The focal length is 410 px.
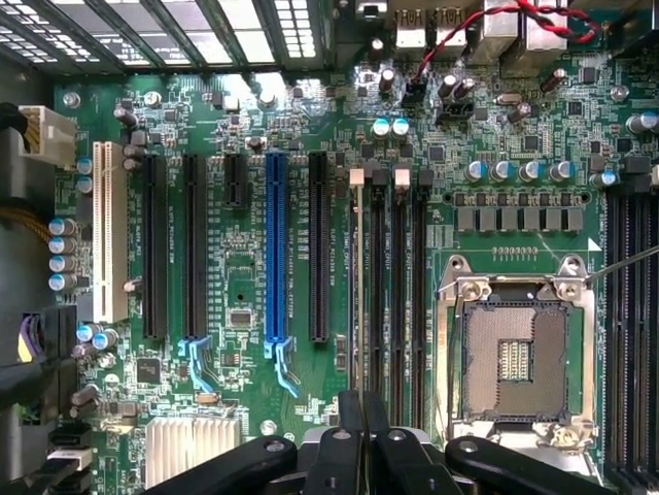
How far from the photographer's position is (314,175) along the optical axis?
19.5cm

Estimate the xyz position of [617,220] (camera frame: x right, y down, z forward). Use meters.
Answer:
(0.136, -0.015, 0.189)

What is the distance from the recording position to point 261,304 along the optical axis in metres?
0.20

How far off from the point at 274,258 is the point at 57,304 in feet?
0.38

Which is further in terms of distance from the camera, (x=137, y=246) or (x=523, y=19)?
(x=137, y=246)

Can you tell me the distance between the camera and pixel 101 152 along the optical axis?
0.19 m

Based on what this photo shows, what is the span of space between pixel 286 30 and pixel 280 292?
0.374 feet

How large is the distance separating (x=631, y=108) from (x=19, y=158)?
0.974 feet

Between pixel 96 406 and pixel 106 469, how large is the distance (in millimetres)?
33

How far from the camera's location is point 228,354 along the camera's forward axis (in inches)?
8.01

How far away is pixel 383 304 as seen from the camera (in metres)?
0.20

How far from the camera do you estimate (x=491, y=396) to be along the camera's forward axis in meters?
0.20

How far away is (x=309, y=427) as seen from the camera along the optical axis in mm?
203

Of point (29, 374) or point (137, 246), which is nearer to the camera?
point (29, 374)

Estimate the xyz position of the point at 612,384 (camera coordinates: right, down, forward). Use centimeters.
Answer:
(13.6, 6.3, 19.3)

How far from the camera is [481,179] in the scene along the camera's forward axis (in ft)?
0.65

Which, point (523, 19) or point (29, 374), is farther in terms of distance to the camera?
point (523, 19)

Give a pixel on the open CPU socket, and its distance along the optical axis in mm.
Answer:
(515, 356), 197 mm
